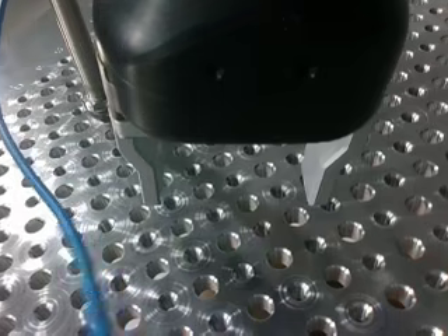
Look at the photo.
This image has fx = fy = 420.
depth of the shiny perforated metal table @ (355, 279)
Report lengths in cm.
14.5 cm
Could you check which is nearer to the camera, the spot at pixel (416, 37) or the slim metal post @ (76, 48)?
the slim metal post @ (76, 48)
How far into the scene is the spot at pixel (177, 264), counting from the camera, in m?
0.157 m
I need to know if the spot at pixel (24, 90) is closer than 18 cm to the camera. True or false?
false
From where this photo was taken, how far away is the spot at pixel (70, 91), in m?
0.242 m
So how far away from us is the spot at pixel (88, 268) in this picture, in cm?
15.9 cm
